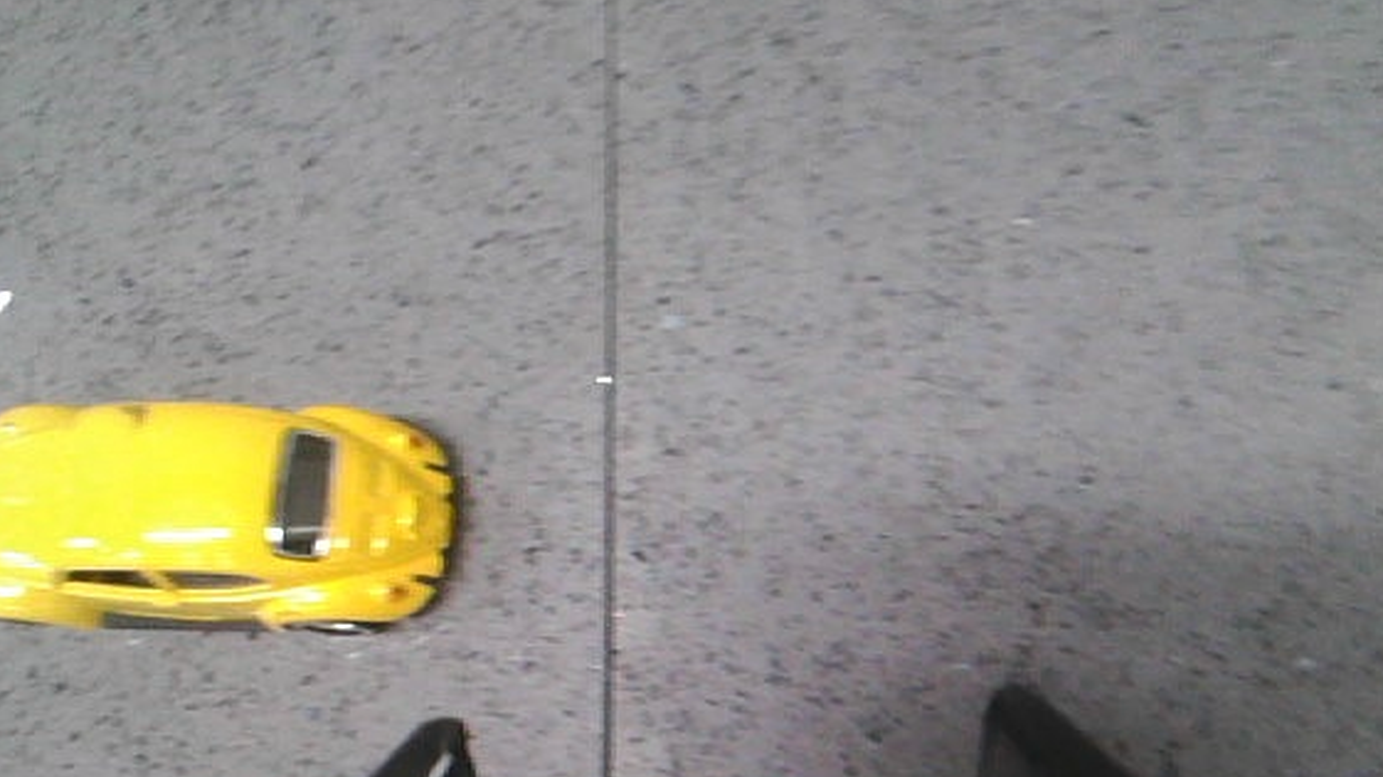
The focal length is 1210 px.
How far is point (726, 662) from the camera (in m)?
0.249
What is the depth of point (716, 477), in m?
0.262
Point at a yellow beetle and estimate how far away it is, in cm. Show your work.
Pixel: (119, 511)
Edges: (197, 623), (203, 404)
Apparent span = sqrt((203 - 197)^2 + (623 - 404)^2) = 219 px
Actual span ≈ 4.5 cm
Distance = focal length * actual span / apparent span = 1210 * 4.5 / 219 = 24.9 cm
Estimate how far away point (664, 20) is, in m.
0.304
